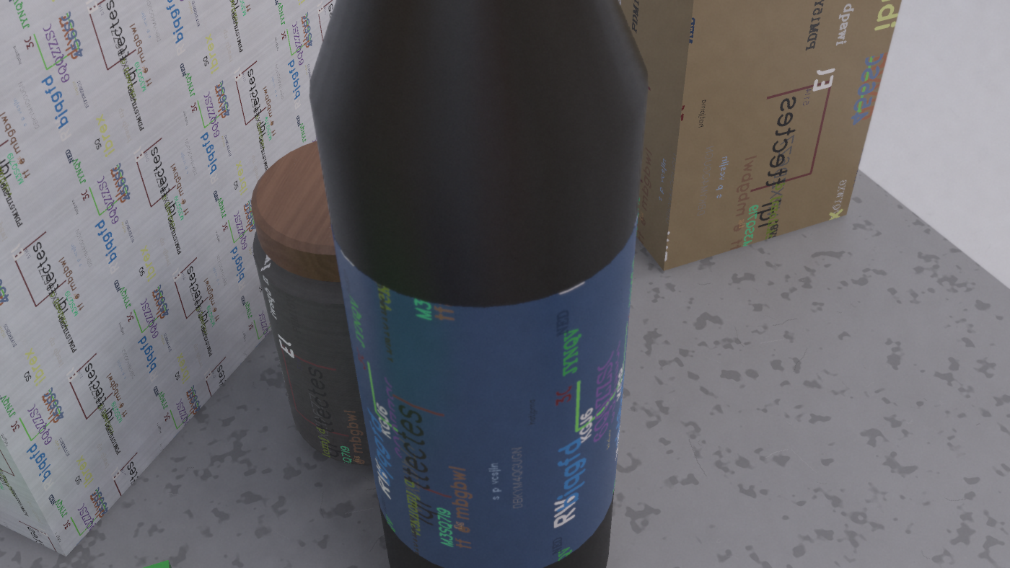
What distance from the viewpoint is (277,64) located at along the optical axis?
0.391 meters

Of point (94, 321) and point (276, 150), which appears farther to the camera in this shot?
point (276, 150)

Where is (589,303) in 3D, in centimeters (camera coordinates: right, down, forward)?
(2.0, 0.4, 24.7)

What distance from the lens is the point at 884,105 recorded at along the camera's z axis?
1.944m

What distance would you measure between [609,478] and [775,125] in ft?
0.616

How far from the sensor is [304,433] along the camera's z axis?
0.389 m

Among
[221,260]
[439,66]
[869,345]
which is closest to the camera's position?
[439,66]

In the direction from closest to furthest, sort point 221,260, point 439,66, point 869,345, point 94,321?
1. point 439,66
2. point 94,321
3. point 221,260
4. point 869,345

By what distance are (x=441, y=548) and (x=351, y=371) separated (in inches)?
2.81

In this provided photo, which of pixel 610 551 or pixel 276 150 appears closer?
pixel 610 551

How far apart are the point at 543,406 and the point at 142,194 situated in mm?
163

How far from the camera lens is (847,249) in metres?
0.472

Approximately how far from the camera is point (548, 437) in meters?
0.271

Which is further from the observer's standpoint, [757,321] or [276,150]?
[757,321]

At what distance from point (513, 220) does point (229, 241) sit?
206mm

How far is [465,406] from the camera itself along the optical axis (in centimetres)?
25.8

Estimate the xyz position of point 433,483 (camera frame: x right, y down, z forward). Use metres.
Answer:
(-0.019, 0.054, 0.284)

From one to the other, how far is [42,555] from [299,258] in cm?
14.7

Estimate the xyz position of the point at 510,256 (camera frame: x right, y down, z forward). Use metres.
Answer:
(0.001, -0.006, 0.225)

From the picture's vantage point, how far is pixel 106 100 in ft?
1.043

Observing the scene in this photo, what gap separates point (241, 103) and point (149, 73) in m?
0.050

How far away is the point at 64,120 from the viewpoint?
0.305 meters

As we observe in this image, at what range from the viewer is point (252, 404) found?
413 millimetres
